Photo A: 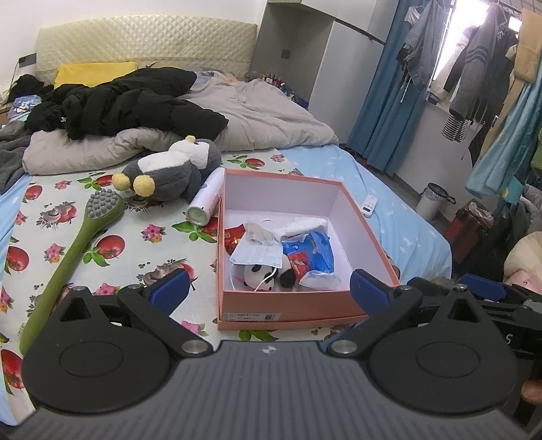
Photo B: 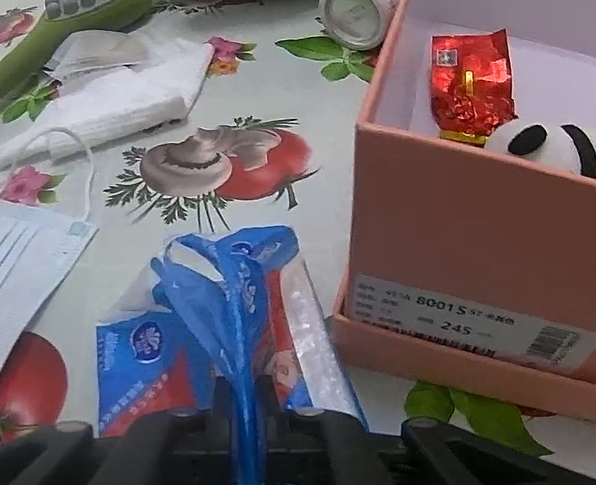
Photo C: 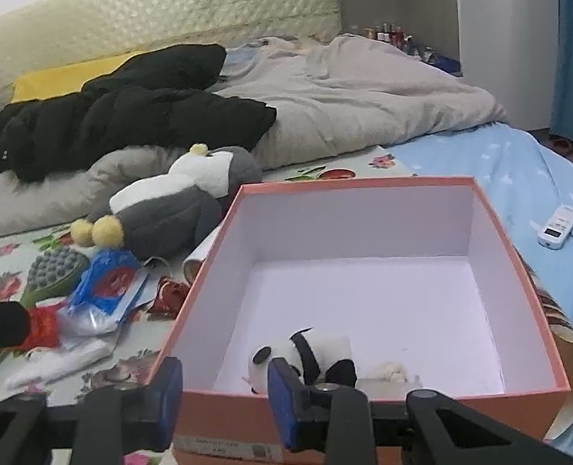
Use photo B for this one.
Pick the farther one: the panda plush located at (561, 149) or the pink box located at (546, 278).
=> the panda plush
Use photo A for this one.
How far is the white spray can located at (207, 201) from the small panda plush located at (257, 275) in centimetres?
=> 23.3 cm
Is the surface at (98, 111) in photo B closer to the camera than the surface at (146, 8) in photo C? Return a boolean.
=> true
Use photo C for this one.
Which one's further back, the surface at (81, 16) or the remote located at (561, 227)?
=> the surface at (81, 16)
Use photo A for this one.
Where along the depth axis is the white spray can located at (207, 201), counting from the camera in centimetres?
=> 58.1 cm
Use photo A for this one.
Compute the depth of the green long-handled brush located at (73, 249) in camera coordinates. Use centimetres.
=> 40.3 cm
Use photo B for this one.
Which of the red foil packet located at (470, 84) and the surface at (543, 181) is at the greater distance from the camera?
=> the red foil packet located at (470, 84)
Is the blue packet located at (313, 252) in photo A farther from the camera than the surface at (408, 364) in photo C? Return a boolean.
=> true
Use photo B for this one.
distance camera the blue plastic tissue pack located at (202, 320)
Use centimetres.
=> 14.1 cm
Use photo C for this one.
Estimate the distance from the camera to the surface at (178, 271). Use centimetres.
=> 62.8 cm
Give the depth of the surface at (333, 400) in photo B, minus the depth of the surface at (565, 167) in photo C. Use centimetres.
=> -66.4 cm
